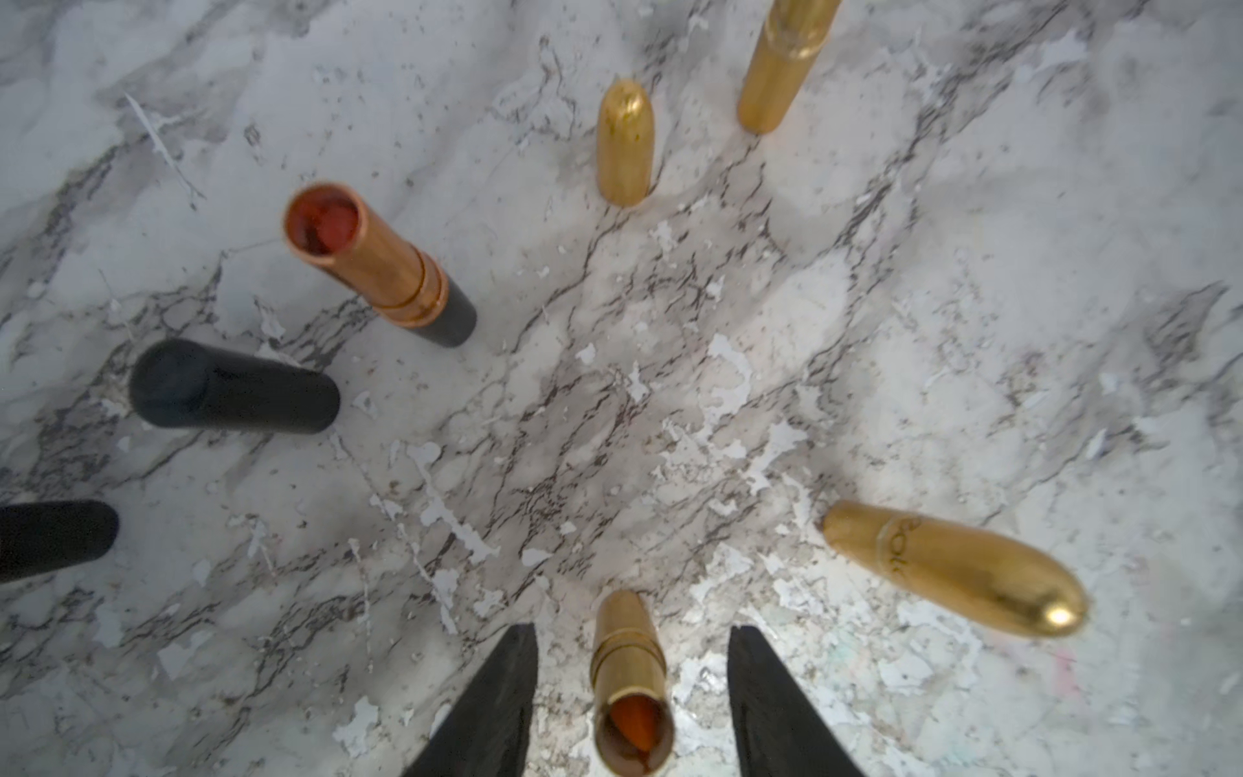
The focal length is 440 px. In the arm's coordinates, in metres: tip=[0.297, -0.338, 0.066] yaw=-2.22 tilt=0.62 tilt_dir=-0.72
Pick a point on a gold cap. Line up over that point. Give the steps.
Gold cap: pixel (628, 120)
Spot straight below the gripper: (620, 587)
Error right in the picture ≈ 0.002 m
Error up in the picture ≈ 0.125 m
Picture right, in the arm's axes = (cos(yaw), sin(yaw)) = (cos(-2.22), sin(-2.22)) = (-0.605, -0.797)
Picture up, in the arm's axes = (-sin(yaw), cos(yaw)) = (0.797, -0.605)
Move = error right * picture right + error up * picture up = 0.002 * (-0.605, -0.797) + 0.125 * (0.797, -0.605) = (0.098, -0.077) m
New position = tip + move = (0.297, -0.338) + (0.098, -0.077) = (0.395, -0.415) m
Length of the move = sqrt(0.098^2 + (-0.077)^2) = 0.125 m
Lined up to begin with (within 0.02 m)? 0.125 >= 0.02, so no
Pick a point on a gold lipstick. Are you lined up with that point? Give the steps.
Gold lipstick: pixel (973, 570)
Spot straight below the gripper: (620, 587)
Error right in the picture ≈ 0.072 m
Error up in the picture ≈ 0.014 m
Picture right, in the arm's axes = (cos(yaw), sin(yaw)) = (cos(-2.22), sin(-2.22)) = (-0.605, -0.797)
Picture up, in the arm's axes = (-sin(yaw), cos(yaw)) = (0.797, -0.605)
Move = error right * picture right + error up * picture up = 0.072 * (-0.605, -0.797) + 0.014 * (0.797, -0.605) = (-0.032, -0.066) m
New position = tip + move = (0.297, -0.338) + (-0.032, -0.066) = (0.265, -0.404) m
Length of the move = sqrt((-0.032)^2 + (-0.066)^2) = 0.073 m
Lined up (within 0.02 m)? 0.073 >= 0.02, so no
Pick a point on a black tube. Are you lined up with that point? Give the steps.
Black tube: pixel (201, 386)
Spot straight below the gripper: (620, 587)
Error right in the picture ≈ -0.098 m
Error up in the picture ≈ 0.053 m
Picture right, in the arm's axes = (cos(yaw), sin(yaw)) = (cos(-2.22), sin(-2.22)) = (-0.605, -0.797)
Picture up, in the arm's axes = (-sin(yaw), cos(yaw)) = (0.797, -0.605)
Move = error right * picture right + error up * picture up = -0.098 * (-0.605, -0.797) + 0.053 * (0.797, -0.605) = (0.102, 0.046) m
New position = tip + move = (0.297, -0.338) + (0.102, 0.046) = (0.399, -0.292) m
Length of the move = sqrt(0.102^2 + 0.046^2) = 0.112 m
Lined up (within 0.02 m)? 0.112 >= 0.02, so no
